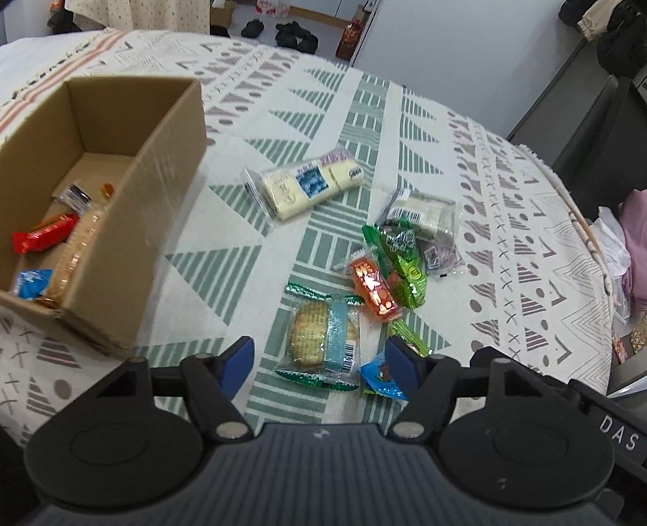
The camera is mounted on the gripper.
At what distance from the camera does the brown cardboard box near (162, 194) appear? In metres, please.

approx. 0.175 metres

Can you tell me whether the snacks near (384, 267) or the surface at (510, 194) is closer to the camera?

the snacks near (384, 267)

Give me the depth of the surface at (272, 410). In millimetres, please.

approx. 187 millimetres

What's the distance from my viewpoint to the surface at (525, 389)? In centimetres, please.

approx. 7.3 centimetres

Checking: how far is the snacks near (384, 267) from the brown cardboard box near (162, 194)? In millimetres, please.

approx. 174 millimetres

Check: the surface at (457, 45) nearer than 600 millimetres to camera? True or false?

false

